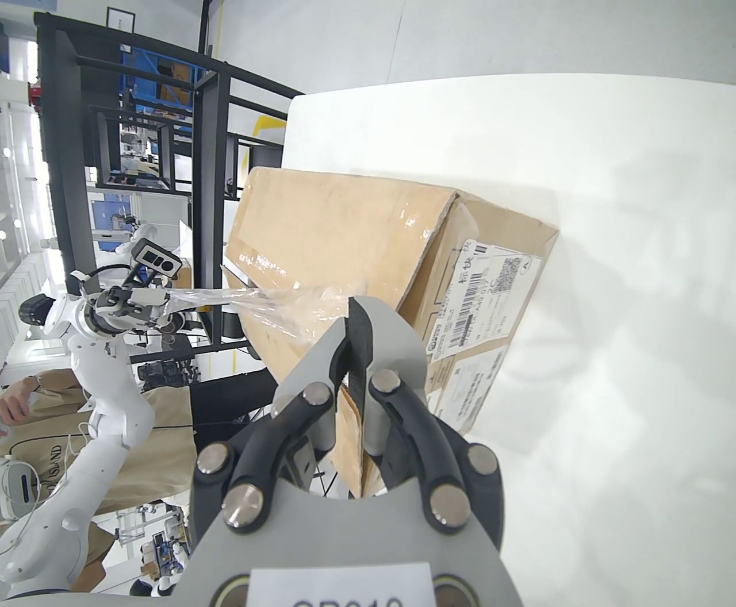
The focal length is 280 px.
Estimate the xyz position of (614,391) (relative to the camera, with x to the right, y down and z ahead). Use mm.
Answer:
(198, 73, 211)

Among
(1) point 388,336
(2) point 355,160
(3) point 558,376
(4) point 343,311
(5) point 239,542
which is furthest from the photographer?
(2) point 355,160

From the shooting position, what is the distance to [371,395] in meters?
0.082

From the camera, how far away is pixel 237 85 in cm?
229.3

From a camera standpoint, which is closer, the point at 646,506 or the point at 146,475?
the point at 646,506

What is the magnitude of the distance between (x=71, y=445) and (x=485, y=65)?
1719mm

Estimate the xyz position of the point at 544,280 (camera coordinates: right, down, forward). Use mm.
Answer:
(161, -17, 246)

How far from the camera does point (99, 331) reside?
0.393 metres

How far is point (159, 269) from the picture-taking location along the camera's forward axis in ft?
1.411

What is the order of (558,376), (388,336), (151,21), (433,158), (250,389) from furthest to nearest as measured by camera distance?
(151,21) > (250,389) > (433,158) > (558,376) > (388,336)

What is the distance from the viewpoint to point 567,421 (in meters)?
0.239

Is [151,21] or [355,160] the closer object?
[355,160]

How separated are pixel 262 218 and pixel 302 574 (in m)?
0.302

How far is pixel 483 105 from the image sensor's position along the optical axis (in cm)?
27.7

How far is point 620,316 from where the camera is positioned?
206 millimetres

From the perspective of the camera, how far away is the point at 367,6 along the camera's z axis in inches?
46.26

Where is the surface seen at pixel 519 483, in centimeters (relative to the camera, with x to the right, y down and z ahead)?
(15.7, 18.8, 27.6)

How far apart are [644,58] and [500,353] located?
0.850 m

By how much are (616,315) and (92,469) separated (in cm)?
81.6

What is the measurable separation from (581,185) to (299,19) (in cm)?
227.0

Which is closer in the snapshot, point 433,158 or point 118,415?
point 433,158

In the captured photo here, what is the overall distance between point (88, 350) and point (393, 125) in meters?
0.600

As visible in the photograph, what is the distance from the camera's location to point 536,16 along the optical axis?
2.291 ft
